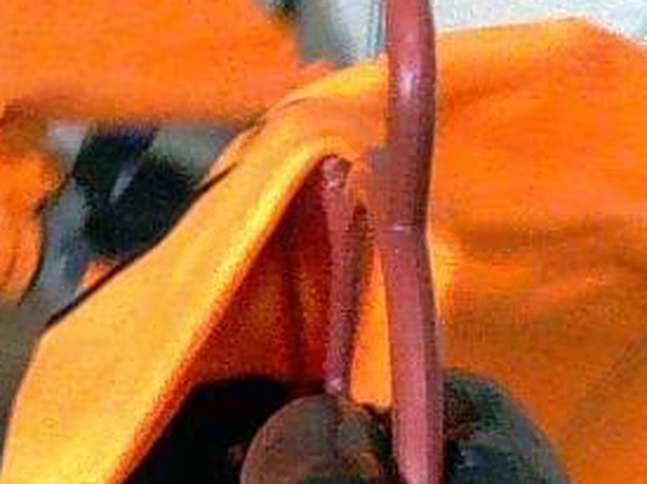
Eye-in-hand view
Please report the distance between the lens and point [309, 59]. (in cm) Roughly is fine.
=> Approximately 101 cm.
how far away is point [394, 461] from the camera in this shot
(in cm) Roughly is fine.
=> 8 cm from the camera.
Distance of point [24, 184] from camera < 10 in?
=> nope
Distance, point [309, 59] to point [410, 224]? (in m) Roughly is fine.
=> It's about 0.94 m.
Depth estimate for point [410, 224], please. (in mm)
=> 87 mm, roughly.
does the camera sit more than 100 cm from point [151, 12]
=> nope
